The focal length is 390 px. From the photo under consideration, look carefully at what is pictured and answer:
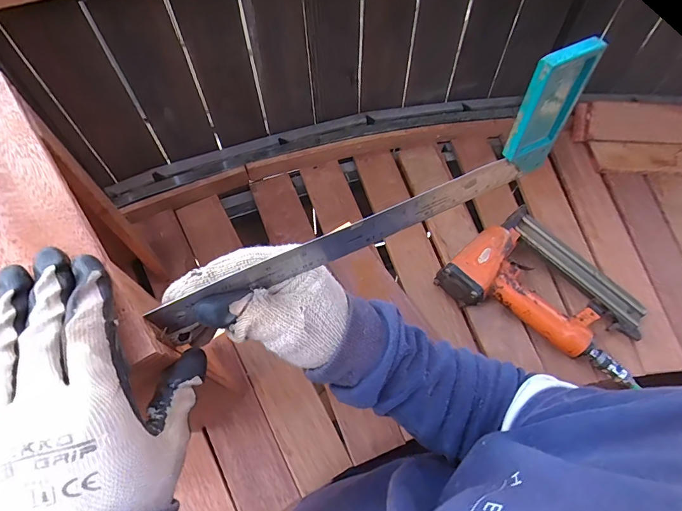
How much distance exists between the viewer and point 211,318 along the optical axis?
0.246 m

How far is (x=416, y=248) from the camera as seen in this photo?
1.904 feet

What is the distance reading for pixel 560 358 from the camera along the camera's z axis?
0.500m

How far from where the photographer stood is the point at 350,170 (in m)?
0.660

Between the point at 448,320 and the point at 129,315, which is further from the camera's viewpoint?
the point at 448,320

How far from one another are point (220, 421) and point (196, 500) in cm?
8.0

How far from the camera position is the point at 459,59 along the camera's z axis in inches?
25.16

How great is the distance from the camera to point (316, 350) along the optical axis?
27.4cm

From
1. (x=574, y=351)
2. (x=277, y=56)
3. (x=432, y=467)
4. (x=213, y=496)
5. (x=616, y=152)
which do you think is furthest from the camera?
(x=616, y=152)

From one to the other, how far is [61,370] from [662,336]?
66.0cm

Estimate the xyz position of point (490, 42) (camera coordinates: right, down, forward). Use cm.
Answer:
(24.8, -35.3, 64.0)

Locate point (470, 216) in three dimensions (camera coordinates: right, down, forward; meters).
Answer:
(0.200, -0.060, 0.602)

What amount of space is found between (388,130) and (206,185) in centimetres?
30.6

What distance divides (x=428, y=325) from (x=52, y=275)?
1.378 feet

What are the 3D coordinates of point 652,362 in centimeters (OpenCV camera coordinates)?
(40.6, 14.0, 50.7)

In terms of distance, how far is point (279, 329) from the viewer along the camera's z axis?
0.257 metres

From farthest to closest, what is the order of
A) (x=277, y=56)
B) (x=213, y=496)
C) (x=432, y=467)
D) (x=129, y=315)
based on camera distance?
(x=277, y=56)
(x=213, y=496)
(x=432, y=467)
(x=129, y=315)

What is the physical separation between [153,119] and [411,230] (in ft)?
1.295

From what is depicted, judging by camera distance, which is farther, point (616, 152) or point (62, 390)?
point (616, 152)

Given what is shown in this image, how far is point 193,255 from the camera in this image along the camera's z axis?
55.2 centimetres

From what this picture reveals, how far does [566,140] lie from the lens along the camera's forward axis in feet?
2.375

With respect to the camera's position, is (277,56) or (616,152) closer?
(277,56)

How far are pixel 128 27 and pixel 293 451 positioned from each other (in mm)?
517
